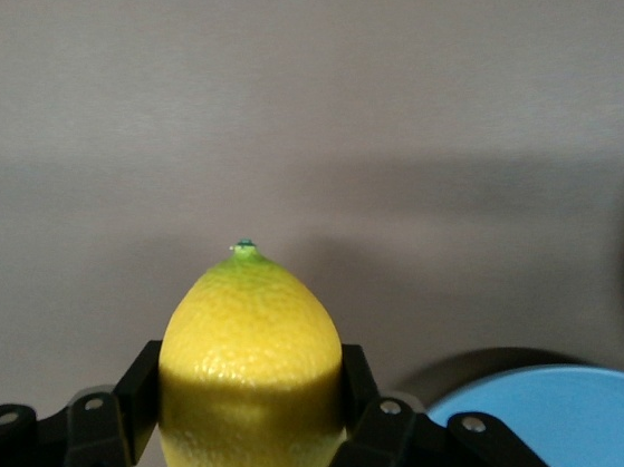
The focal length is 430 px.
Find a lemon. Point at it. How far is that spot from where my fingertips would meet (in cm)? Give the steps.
Where the fingertips would meet: at (254, 375), depth ≈ 16.4 cm
Lemon: at (251, 357), depth ≈ 12.1 cm
Forward = object depth - fingertip depth = 12.1 - 16.4 = -4.3 cm
Right of the fingertips ≈ 0.2 cm
Down from the fingertips ≈ -2.2 cm
Straight-line distance = √(forward² + right² + down²) = √((-4.3)² + 0.2² + (-2.2)²) = 4.8 cm
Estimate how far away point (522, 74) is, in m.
0.21
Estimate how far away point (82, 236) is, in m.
0.24
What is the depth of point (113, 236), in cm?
24.3
